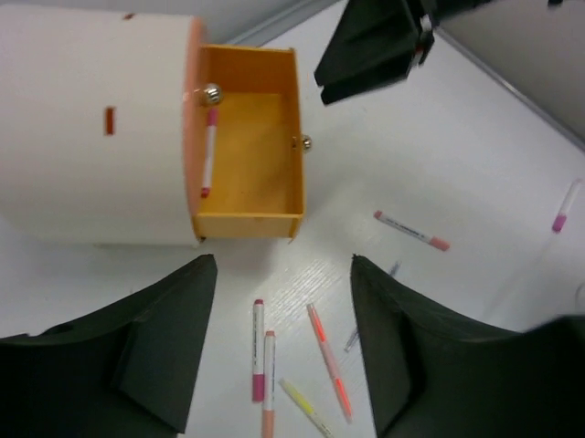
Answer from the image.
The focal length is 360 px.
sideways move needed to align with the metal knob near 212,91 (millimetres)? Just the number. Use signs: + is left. 69
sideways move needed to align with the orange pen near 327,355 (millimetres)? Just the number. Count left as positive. -48
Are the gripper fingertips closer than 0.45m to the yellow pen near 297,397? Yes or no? yes
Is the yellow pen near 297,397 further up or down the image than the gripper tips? down
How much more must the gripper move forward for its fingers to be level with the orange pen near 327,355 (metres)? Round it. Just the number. 0.08
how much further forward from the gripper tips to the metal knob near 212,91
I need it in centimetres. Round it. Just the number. 22
